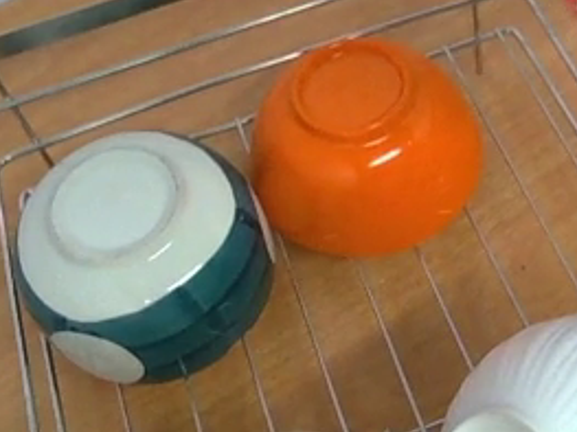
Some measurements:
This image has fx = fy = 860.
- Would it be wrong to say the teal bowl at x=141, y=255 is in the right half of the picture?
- Yes.
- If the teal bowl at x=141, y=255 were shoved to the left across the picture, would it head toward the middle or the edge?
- The edge.
